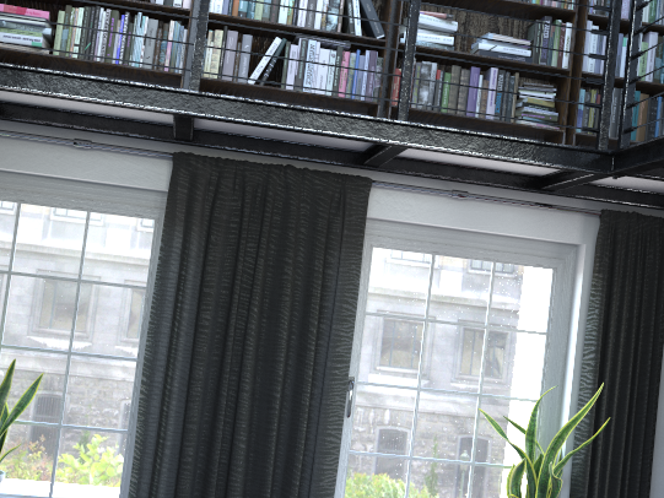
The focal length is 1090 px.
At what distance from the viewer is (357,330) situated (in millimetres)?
5354

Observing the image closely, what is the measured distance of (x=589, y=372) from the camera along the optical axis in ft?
17.3

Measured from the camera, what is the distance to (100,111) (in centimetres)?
492

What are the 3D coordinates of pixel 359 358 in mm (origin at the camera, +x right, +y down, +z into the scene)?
(134, 540, 5362)

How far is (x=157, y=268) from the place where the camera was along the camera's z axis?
5.07 metres

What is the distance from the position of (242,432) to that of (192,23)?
1.93 m

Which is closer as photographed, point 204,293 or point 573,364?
point 204,293

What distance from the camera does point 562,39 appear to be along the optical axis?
5155 millimetres

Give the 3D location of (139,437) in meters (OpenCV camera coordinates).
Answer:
(-0.88, 0.86, 5.03)

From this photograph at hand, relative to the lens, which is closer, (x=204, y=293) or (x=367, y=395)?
(x=204, y=293)

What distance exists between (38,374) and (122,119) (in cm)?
126

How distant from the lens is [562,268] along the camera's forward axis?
550 cm

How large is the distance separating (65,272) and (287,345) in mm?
1111

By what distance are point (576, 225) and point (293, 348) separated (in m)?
1.55

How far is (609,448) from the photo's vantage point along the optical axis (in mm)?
5244

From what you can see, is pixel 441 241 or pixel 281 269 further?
pixel 441 241

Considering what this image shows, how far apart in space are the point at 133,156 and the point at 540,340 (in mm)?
2217

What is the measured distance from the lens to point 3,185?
5.17m

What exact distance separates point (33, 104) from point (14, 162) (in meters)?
0.29

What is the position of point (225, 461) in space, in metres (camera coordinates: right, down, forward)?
(-0.49, 0.98, 5.05)

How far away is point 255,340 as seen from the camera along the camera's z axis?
5.06 metres
